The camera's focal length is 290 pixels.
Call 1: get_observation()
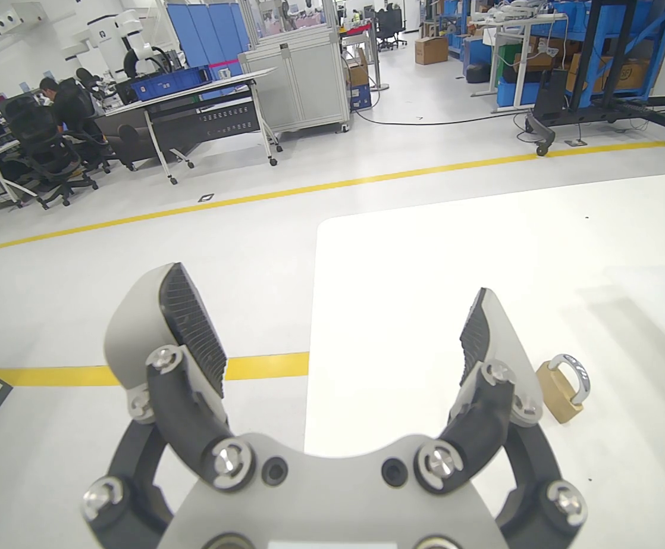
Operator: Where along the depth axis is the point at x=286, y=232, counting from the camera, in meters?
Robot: 1.75 meters
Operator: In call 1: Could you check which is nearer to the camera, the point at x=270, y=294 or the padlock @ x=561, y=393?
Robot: The padlock @ x=561, y=393
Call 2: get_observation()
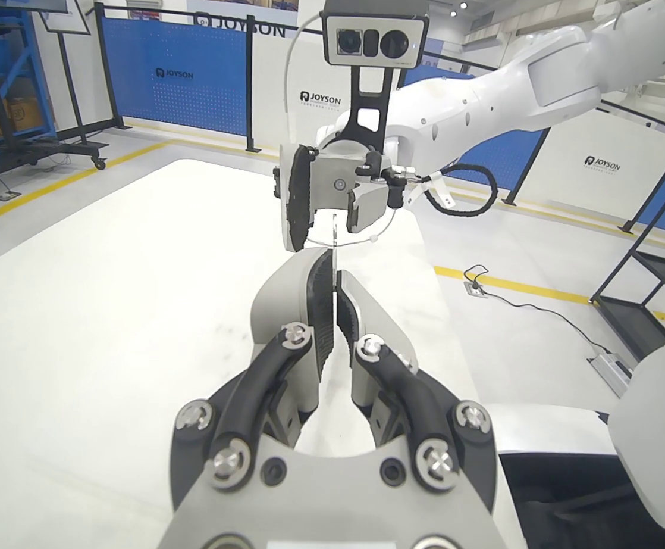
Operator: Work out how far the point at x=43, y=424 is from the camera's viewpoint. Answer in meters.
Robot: 0.20 meters
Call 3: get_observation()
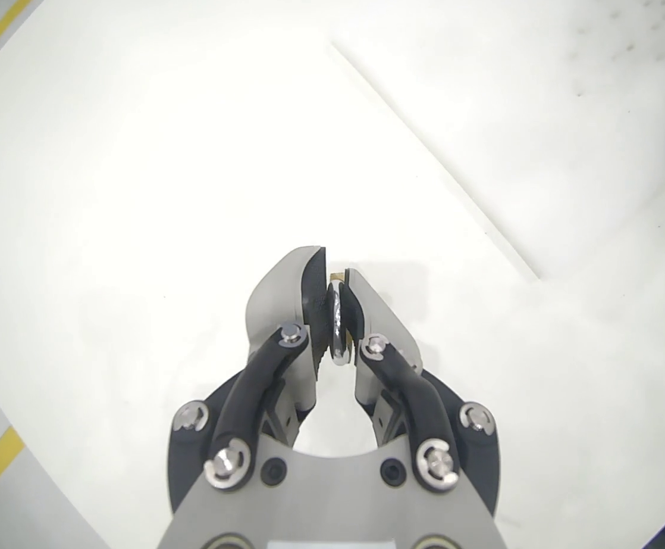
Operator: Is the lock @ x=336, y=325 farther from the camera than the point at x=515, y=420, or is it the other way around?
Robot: The point at x=515, y=420
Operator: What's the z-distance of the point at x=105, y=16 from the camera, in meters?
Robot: 0.19 meters
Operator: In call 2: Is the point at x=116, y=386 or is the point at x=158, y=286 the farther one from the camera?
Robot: The point at x=158, y=286
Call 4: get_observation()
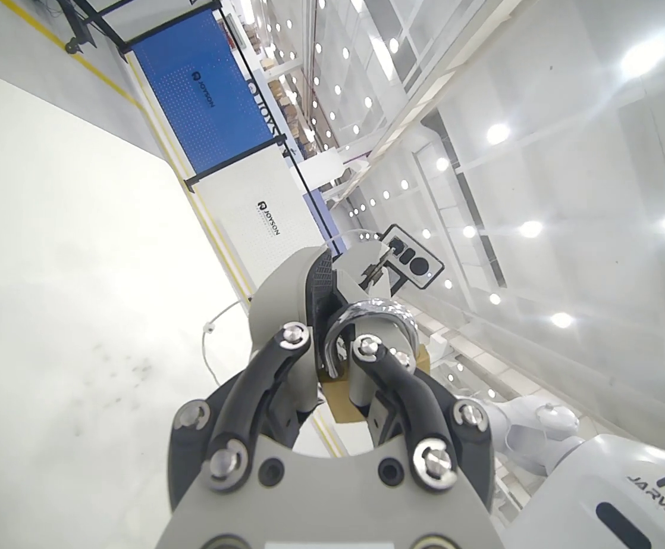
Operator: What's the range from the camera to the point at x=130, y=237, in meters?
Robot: 0.39 meters
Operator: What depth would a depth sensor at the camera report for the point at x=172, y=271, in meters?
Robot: 0.47 meters
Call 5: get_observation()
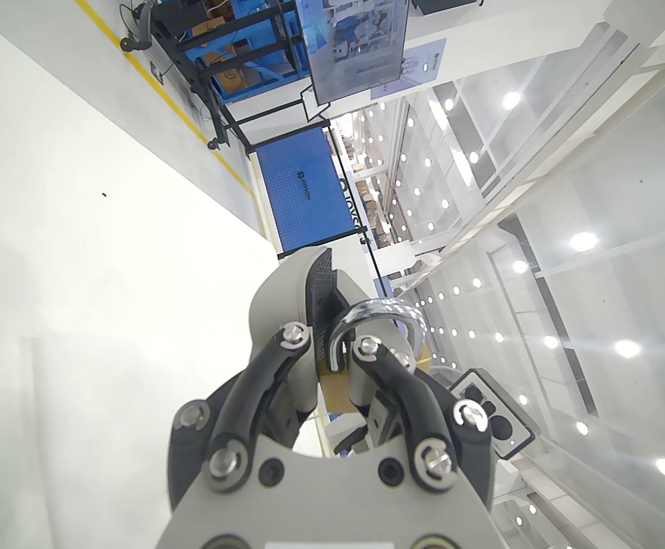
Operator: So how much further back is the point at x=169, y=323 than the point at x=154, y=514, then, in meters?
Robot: 0.08 meters
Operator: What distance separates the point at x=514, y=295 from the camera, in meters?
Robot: 6.09 meters
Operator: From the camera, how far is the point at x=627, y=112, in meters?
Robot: 3.35 meters
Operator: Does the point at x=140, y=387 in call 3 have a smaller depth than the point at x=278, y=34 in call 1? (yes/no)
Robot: Yes
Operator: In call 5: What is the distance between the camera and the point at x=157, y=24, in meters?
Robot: 1.65 meters
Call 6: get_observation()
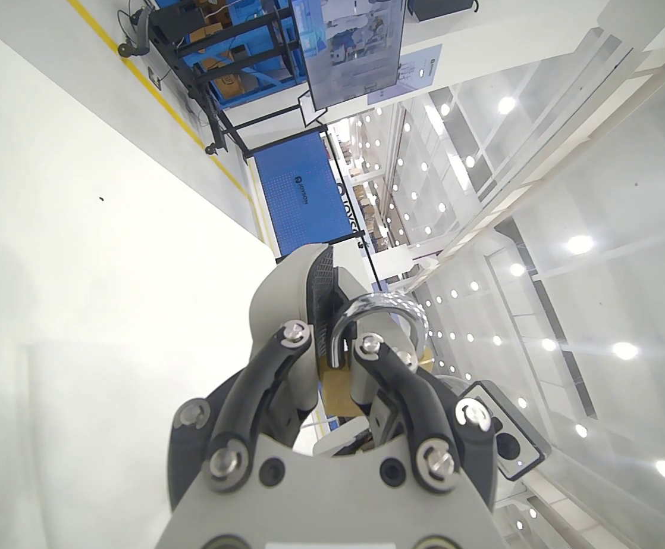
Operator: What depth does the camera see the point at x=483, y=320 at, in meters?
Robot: 7.08 meters
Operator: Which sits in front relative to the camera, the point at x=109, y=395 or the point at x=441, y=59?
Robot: The point at x=109, y=395
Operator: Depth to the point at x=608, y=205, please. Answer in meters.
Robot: 3.93 meters
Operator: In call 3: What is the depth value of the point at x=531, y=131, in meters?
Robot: 0.16 meters
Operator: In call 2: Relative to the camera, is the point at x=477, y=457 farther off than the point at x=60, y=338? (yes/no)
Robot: No
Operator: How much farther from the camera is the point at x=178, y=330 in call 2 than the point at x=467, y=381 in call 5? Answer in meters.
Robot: 0.06 meters
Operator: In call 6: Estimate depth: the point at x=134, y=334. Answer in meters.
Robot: 0.24 meters
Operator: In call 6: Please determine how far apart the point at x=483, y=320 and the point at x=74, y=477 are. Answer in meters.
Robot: 8.06 meters
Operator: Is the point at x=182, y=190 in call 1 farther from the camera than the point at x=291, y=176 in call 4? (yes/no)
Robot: No
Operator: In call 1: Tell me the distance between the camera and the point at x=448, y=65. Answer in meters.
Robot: 4.30 meters
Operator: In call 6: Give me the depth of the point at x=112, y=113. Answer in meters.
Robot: 1.35 meters
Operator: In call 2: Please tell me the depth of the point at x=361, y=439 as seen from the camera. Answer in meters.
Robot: 0.25 meters
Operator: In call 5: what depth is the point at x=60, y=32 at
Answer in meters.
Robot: 1.07 meters
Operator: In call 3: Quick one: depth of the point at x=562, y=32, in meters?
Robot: 0.16 meters
